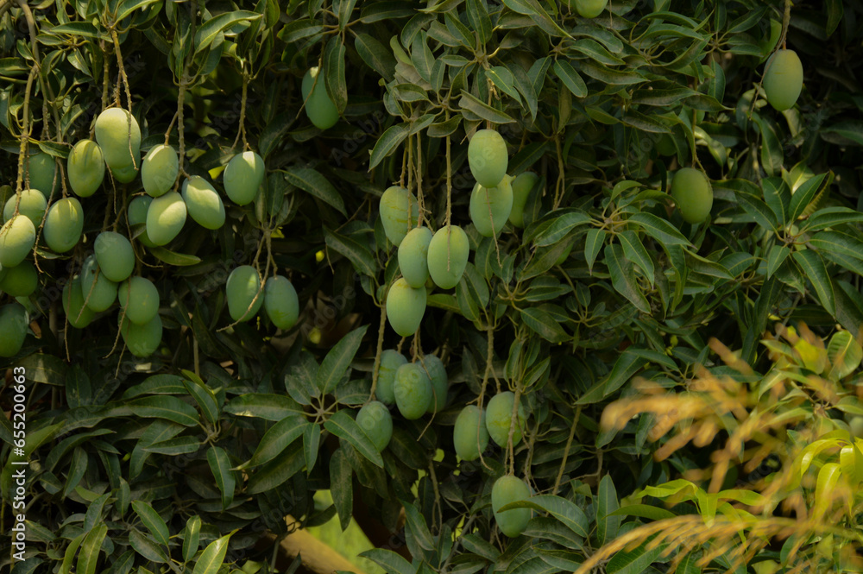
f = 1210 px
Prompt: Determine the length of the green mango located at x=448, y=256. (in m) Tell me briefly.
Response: Probably 0.1 metres.

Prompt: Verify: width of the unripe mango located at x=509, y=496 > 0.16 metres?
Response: no

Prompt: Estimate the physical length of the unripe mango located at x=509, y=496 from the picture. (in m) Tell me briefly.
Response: Looks like 0.1 metres.

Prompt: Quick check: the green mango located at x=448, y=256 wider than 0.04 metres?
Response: yes

